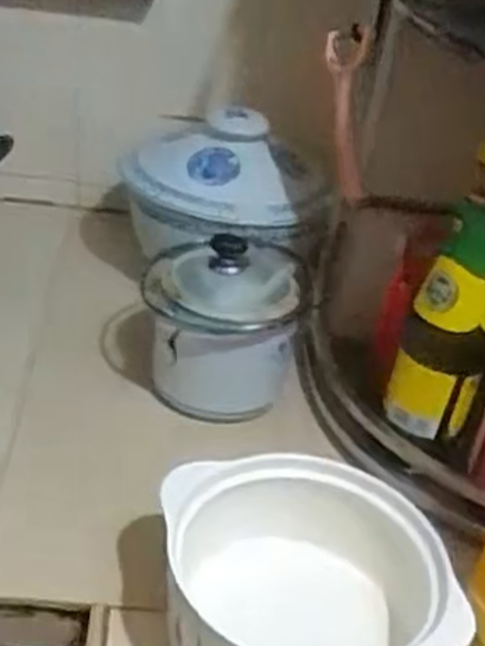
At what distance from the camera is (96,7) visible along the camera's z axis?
0.978 m

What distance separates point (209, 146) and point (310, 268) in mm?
159

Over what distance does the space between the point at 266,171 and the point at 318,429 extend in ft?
0.852

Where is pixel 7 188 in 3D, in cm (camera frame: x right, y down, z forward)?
(-28.9, -16.6, 114.7)

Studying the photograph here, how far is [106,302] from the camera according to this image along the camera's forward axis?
919 millimetres

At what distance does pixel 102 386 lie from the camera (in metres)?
0.855

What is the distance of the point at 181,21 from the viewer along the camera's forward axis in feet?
3.269

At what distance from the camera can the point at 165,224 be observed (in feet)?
3.030

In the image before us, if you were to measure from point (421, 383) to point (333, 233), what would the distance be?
0.202m

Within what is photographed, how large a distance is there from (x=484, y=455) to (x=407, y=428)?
0.221 feet

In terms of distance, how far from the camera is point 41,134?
43.83 inches

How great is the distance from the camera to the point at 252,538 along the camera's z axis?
667 millimetres

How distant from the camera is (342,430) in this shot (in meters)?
0.811

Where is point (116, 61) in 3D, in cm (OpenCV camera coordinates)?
(-14.2, -29.4, 105.3)

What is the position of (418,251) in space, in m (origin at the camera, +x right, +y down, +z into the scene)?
(0.144, -0.059, 0.771)

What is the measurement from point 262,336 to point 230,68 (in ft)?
1.335

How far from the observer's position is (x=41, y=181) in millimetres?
1143
